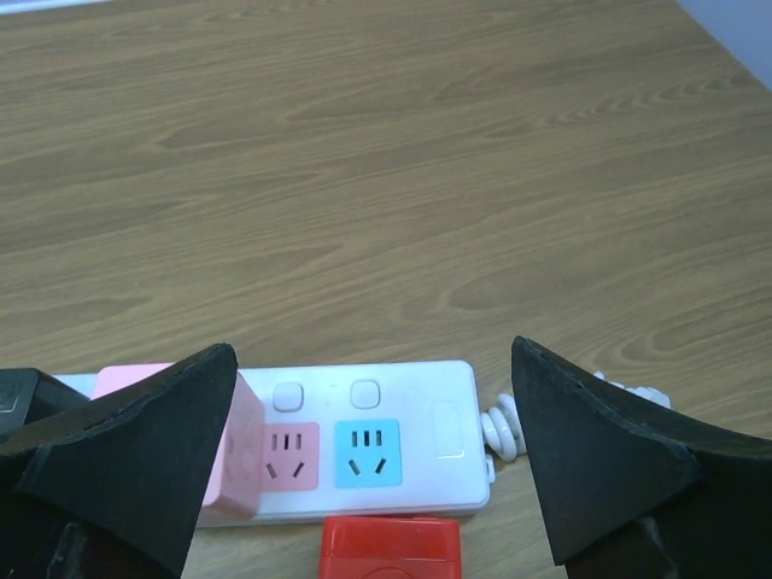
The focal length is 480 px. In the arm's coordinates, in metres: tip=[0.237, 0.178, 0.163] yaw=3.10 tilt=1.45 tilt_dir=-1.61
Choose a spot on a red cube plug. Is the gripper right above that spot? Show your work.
Red cube plug: at (363, 548)
Going straight down, the gripper lands at: (382, 452)
Error right in the image ≈ -0.007 m
Error up in the image ≈ -0.046 m
Image right, in the arm's axes = (cos(yaw), sin(yaw)) = (cos(3.10), sin(3.10)) = (-0.999, 0.042)
Image up, in the arm's axes = (-sin(yaw), cos(yaw)) = (-0.042, -0.999)
Move = error right * image right + error up * image up = -0.007 * (-0.999, 0.042) + (-0.046) * (-0.042, -0.999) = (0.009, 0.046) m
Goal = tip + move = (0.237, 0.178) + (0.009, 0.046) = (0.246, 0.224) m
Length of the move = sqrt(0.009^2 + 0.046^2) = 0.047 m
Lined up (within 0.02 m)? 0.047 >= 0.02, so no
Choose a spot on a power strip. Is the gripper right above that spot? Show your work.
Power strip: at (366, 439)
Going straight down, the gripper lands at: (382, 452)
Error right in the image ≈ -0.008 m
Error up in the image ≈ 0.007 m
Image right, in the arm's axes = (cos(yaw), sin(yaw)) = (cos(3.10), sin(3.10)) = (-0.999, 0.042)
Image up, in the arm's axes = (-sin(yaw), cos(yaw)) = (-0.042, -0.999)
Move = error right * image right + error up * image up = -0.008 * (-0.999, 0.042) + 0.007 * (-0.042, -0.999) = (0.008, -0.007) m
Goal = tip + move = (0.237, 0.178) + (0.008, -0.007) = (0.245, 0.171) m
Length of the move = sqrt(0.008^2 + (-0.007)^2) = 0.011 m
Lined up (within 0.02 m)? 0.011 < 0.02, so yes
